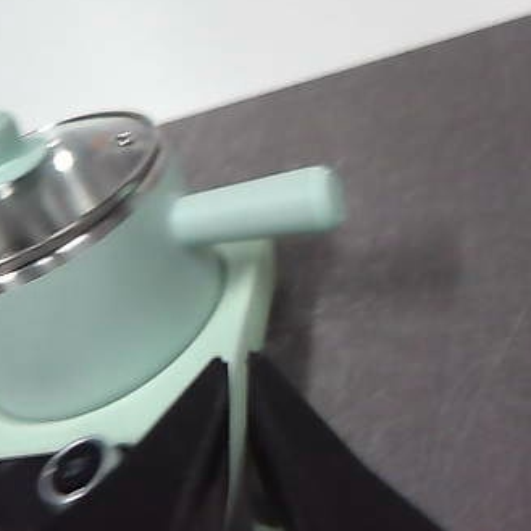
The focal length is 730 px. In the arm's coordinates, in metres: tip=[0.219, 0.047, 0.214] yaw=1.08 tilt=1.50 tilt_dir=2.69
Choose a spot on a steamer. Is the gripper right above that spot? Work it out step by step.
Steamer: pixel (84, 307)
Going straight down, the gripper lands: below the image
Offset right in the image ≈ -0.107 m
Offset up in the image ≈ 0.183 m
Image right, in the arm's axes = (cos(yaw), sin(yaw)) = (cos(1.08), sin(1.08)) = (0.471, 0.882)
Image up, in the arm's axes = (-sin(yaw), cos(yaw)) = (-0.882, 0.471)
Move = offset right * image right + offset up * image up = -0.107 * (0.471, 0.882) + 0.183 * (-0.882, 0.471) = (-0.212, -0.008) m
Target = tip + move = (0.219, 0.047) + (-0.212, -0.008) = (0.007, 0.039) m
Length of the move = sqrt((-0.212)^2 + (-0.008)^2) = 0.212 m
Lined up (within 0.02 m)? 0.212 >= 0.02, so no
